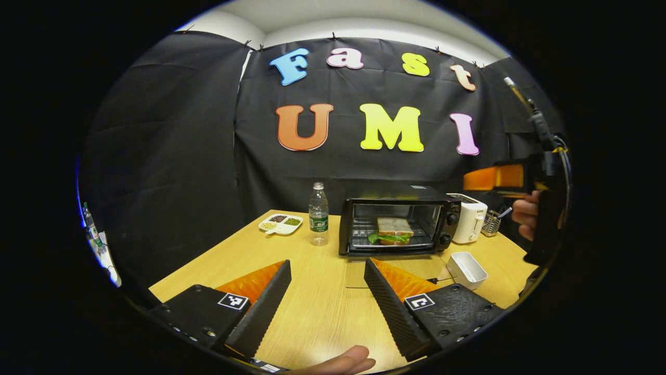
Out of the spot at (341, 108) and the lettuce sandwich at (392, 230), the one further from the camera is the spot at (341, 108).
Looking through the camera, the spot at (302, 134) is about 79.3 cm away.
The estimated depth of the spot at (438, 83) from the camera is 63.6 cm.
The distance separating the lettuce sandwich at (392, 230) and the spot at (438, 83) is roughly 101.4 cm.
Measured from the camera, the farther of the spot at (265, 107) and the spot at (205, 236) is the spot at (265, 107).
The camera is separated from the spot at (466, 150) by 67.5 cm.
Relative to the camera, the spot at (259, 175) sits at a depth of 84.6 cm.
